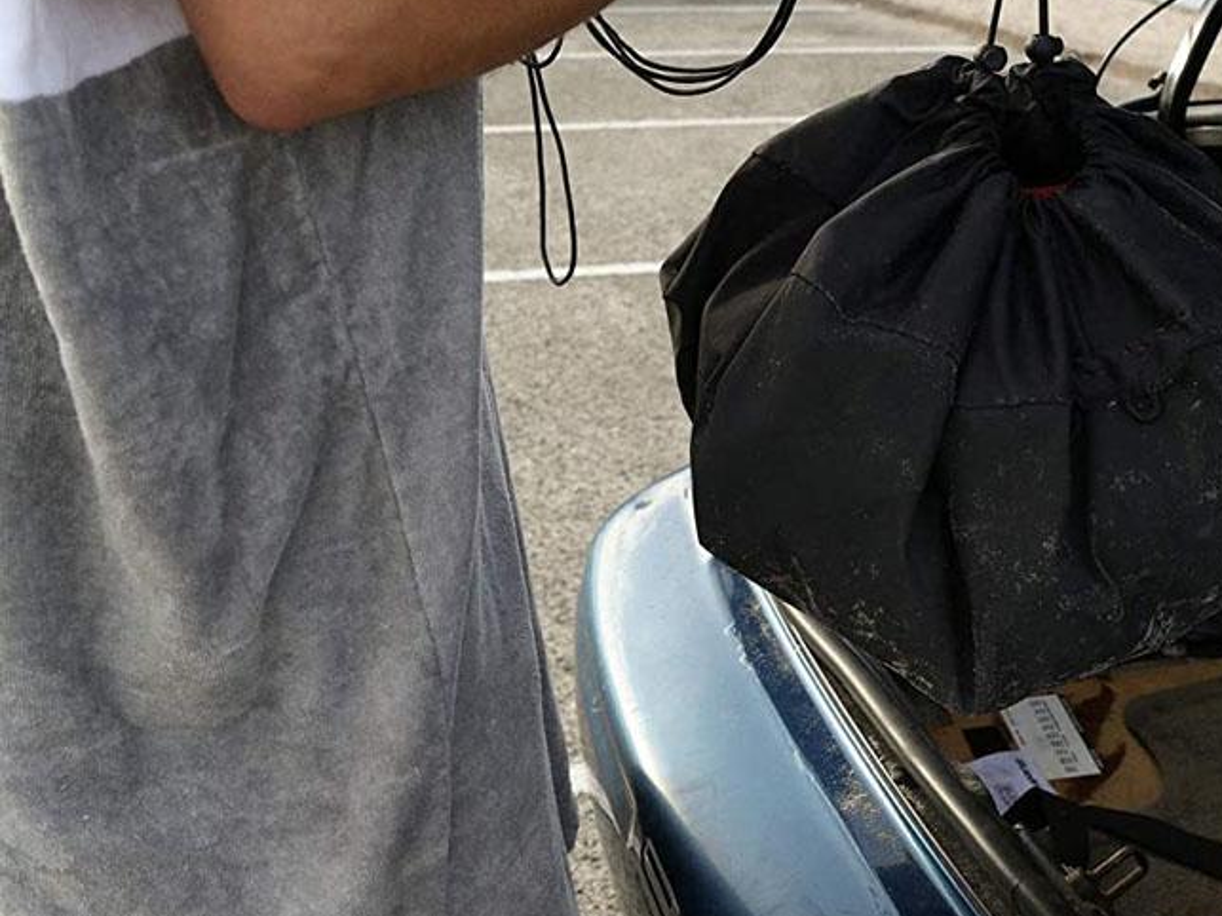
<question>How wide do my fingers need to spread to hold the white paper tag near <1050, 738>?</question>
<answer>5 cm</answer>
<question>How far does the camera sit from the white paper tag near <1050, 738>?</question>
<answer>174 cm</answer>
<question>How far off is the white paper tag near <1050, 738> from the black drawstring bag near <996, 373>?</question>
<answer>57 cm</answer>
